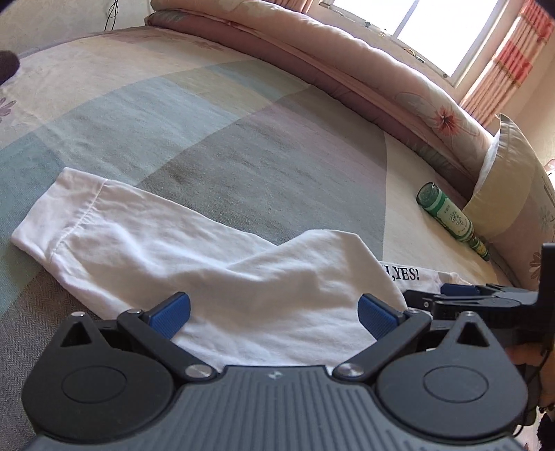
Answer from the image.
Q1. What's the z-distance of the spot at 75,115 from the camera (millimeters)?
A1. 220

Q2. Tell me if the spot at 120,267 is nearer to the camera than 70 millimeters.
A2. no

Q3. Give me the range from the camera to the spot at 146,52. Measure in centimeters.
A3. 41.8

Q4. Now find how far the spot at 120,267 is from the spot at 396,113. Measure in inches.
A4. 28.0

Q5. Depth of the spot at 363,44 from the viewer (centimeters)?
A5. 52.7

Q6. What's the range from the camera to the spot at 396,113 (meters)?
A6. 0.591

